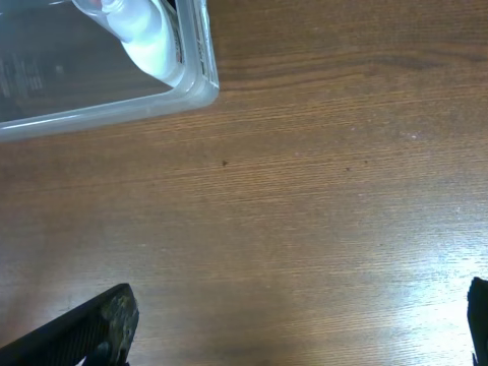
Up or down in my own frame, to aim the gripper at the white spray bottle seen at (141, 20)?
It's up.
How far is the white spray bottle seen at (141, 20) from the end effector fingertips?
Looks like 17.9 cm.
